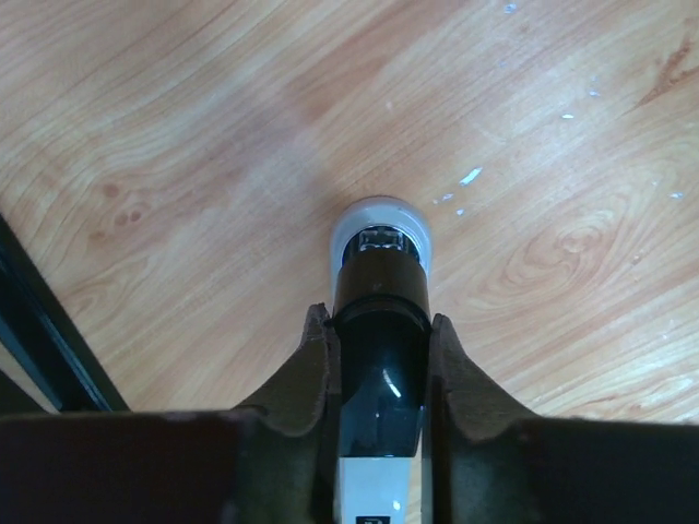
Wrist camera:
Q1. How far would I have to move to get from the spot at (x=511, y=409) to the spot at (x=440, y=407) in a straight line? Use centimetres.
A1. It comes to 1.4 centimetres.

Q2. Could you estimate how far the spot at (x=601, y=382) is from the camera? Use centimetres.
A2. Depth: 19.8 centimetres.

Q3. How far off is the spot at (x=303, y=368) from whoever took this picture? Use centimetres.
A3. Estimated at 9.8 centimetres.

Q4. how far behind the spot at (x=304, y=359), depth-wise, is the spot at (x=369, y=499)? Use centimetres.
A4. Something like 4.8 centimetres.

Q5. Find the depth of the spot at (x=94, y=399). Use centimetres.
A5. Roughly 19.7 centimetres from the viewpoint.

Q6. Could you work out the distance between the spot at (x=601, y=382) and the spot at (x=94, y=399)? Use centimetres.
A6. Around 21.3 centimetres, point to point.

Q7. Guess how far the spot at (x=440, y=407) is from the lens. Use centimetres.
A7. The spot at (x=440, y=407) sits about 8.5 centimetres away.

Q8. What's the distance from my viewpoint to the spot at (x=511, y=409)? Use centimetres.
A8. Close to 7.5 centimetres.

